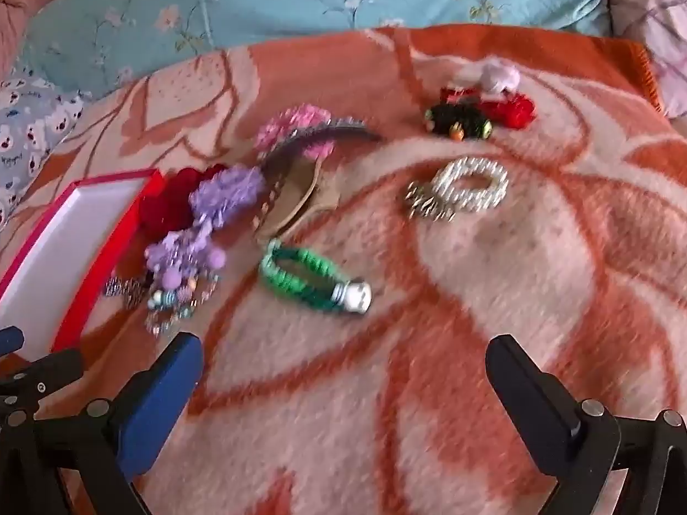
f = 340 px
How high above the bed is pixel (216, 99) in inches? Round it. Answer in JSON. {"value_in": 1}
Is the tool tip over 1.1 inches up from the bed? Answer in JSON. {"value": true}
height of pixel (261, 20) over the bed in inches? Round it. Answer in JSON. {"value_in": 6}
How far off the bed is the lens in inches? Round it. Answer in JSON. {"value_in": 7}
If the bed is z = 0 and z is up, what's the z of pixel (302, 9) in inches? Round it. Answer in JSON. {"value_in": 6}
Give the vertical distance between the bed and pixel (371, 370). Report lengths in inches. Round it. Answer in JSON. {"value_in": 0}
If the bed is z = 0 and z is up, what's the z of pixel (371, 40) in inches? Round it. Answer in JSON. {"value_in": 3}
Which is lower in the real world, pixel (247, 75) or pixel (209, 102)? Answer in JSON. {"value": "pixel (209, 102)"}
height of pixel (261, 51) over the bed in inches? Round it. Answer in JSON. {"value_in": 3}
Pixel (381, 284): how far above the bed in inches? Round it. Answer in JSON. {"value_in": 0}
